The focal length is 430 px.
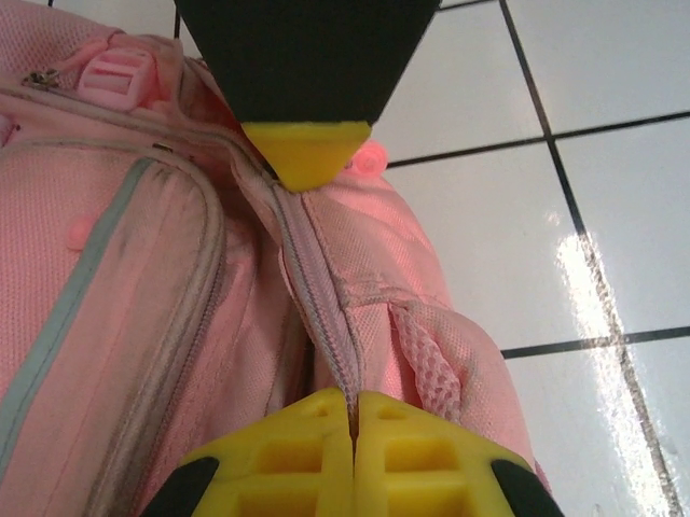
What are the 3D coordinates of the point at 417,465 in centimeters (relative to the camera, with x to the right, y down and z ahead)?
(1.3, 3.5, 7.3)

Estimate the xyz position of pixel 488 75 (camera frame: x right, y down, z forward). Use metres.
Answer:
(0.078, -0.099, 0.226)

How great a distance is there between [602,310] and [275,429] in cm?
15.8

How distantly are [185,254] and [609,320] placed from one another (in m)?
0.168

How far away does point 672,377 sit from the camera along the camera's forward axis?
164mm

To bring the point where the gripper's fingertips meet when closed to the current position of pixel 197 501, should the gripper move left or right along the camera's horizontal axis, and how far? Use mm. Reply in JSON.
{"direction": "left", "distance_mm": 20}

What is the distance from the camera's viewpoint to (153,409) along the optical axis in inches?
4.98

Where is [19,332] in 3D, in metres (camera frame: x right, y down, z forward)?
(-0.112, 0.025, 0.146)

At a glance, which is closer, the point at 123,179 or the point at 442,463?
the point at 442,463

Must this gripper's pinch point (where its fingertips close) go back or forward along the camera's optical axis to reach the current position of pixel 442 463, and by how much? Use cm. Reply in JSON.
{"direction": "back", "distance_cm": 2.3}

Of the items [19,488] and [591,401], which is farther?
[591,401]

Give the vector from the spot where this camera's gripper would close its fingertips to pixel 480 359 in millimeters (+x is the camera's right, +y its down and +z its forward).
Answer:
(32, -10, 9)

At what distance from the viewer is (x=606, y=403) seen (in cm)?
16.5

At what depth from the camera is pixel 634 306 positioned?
17.5cm

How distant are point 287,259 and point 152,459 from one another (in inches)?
2.81

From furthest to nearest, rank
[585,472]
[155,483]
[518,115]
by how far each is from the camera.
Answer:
[518,115] → [585,472] → [155,483]

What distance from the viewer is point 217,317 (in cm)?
13.7

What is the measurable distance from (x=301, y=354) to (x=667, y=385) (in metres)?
0.143

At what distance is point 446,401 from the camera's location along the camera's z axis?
9.7 centimetres

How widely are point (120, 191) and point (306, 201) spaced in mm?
81

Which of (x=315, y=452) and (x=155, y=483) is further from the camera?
(x=155, y=483)

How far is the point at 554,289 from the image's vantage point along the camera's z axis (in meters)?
0.183

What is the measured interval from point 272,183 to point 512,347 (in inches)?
4.67

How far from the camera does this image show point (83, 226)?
160 mm

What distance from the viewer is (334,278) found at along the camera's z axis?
10.9cm

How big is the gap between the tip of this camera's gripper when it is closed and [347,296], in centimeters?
2.8

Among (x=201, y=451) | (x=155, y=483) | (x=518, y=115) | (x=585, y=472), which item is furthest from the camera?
(x=518, y=115)
